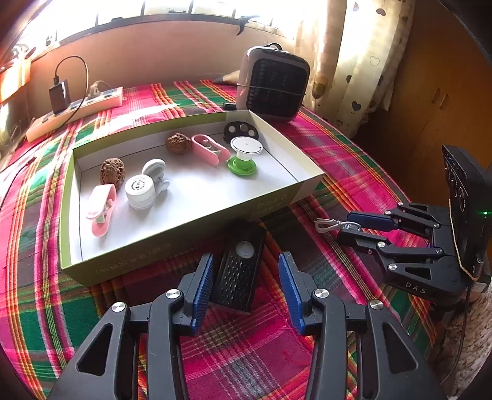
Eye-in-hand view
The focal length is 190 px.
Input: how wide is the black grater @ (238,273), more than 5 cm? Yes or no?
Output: No.
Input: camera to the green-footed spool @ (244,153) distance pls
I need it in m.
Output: 0.181 m.
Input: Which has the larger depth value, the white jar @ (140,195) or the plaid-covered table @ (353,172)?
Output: The plaid-covered table.
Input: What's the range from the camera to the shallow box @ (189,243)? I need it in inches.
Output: 5.3 in.
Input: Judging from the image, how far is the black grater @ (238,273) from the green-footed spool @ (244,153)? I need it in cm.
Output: 11.5 cm.
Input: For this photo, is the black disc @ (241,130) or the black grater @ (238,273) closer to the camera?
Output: The black grater.
